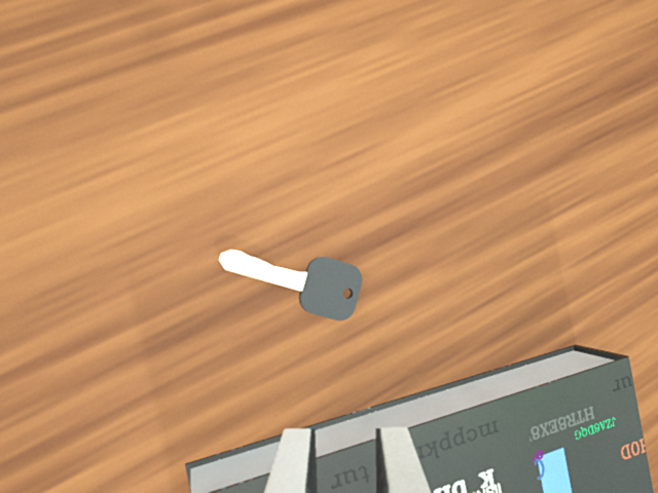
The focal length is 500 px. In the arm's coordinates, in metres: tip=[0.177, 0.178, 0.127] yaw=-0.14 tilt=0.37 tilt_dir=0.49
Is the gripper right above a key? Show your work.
Key: pixel (311, 283)
Where the gripper would land: (294, 399)
Offset right in the image ≈ 0.006 m
Offset up in the image ≈ 0.043 m
Image right, in the arm's axes = (cos(yaw), sin(yaw)) = (cos(-0.14), sin(-0.14)) = (0.990, -0.140)
Image up, in the arm's axes = (-sin(yaw), cos(yaw)) = (0.140, 0.990)
Move = offset right × image right + offset up × image up = 0.006 × (0.990, -0.140) + 0.043 × (0.140, 0.990) = (0.012, 0.042) m
New position = tip + move = (0.177, 0.178) + (0.012, 0.042) = (0.189, 0.220) m
Distance to move = √(0.012² + 0.042²) = 0.044 m
Lined up (within 0.02 m)? 0.044 ≥ 0.02, so no
